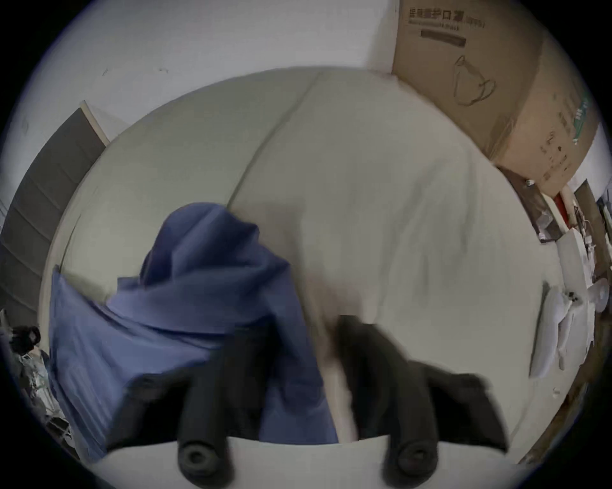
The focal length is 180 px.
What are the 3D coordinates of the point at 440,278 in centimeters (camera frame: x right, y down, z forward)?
(10.1, 2.5, 11.1)

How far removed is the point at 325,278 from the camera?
0.380 feet

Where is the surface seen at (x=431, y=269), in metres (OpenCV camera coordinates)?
(0.094, 0.018, 0.114)

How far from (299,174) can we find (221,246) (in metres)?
0.09

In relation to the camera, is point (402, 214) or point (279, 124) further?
point (279, 124)

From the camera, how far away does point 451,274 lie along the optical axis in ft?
0.36

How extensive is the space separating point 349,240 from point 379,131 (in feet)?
0.57

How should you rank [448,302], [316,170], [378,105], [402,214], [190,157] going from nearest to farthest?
1. [448,302]
2. [402,214]
3. [316,170]
4. [190,157]
5. [378,105]

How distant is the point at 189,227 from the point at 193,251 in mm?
21

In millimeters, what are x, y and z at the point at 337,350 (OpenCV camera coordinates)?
(19, 64, 98)

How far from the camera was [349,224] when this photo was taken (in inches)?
5.23

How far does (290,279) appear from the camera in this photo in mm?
116

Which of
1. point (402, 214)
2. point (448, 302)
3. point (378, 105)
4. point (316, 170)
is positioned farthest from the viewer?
point (378, 105)

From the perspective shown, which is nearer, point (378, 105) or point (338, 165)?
point (338, 165)

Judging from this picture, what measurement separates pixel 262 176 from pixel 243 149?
6.2 centimetres

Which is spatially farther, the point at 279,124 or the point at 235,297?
the point at 279,124

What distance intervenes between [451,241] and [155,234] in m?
0.28

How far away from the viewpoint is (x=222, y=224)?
0.12m

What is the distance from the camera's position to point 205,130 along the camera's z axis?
0.23 metres

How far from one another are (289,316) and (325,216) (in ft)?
0.25

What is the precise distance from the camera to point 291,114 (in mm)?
221

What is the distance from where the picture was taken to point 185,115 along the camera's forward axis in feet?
0.97

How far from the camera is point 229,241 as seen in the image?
0.401ft
